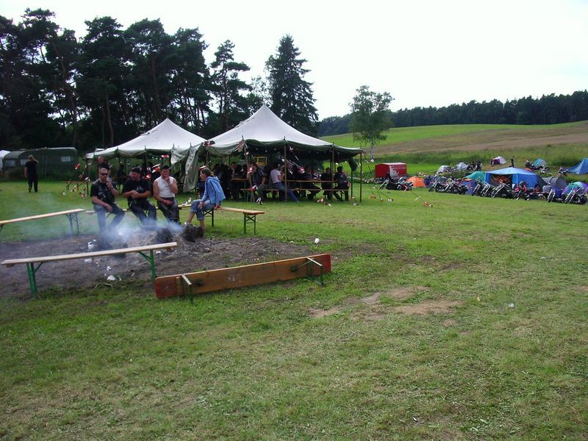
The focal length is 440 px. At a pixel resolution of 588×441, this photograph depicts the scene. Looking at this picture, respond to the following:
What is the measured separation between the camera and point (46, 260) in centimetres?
532

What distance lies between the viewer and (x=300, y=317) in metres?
4.73

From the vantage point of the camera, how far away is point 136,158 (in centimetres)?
2016

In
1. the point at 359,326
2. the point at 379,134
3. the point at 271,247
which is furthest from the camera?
the point at 379,134

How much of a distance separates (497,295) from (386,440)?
3.32 m

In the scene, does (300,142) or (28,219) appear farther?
(300,142)

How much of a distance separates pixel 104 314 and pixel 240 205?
10.5 m

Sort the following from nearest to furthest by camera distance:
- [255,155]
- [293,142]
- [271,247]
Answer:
[271,247]
[293,142]
[255,155]

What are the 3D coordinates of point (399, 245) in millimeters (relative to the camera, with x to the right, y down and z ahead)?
(1933, 465, 8055)

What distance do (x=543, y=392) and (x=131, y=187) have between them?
716 cm

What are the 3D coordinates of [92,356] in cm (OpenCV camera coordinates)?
(-175, 119, 383)

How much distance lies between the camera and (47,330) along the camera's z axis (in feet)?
14.5

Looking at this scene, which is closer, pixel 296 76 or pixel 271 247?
pixel 271 247

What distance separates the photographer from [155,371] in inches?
140

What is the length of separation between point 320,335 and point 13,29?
42.5 meters

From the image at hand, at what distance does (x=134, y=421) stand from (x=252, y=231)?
6.57 metres

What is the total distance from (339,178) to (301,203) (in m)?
2.49

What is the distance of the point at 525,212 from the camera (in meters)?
14.9

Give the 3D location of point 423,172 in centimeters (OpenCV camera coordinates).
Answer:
(1171, -434, 3966)

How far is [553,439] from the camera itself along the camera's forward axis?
2.68 metres

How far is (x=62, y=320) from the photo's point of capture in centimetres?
464

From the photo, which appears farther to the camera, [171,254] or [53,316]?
[171,254]

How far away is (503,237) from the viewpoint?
29.8 feet
